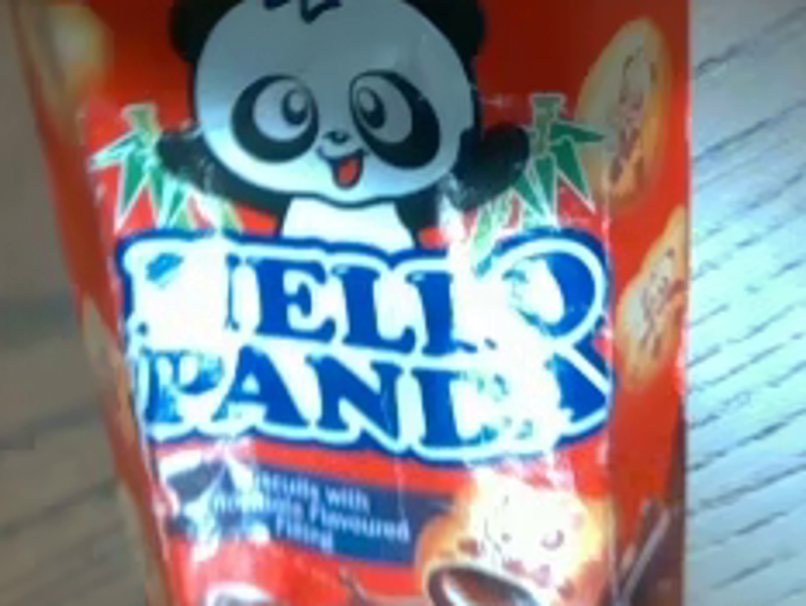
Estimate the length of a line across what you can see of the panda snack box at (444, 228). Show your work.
Physical span ≈ 7.3 cm
Edge pixels: (60, 228), (686, 228)
Span in the image = 686 - 60 = 626 px
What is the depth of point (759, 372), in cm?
17.2
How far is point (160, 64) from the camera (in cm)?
11.3
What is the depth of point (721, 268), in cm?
16.6
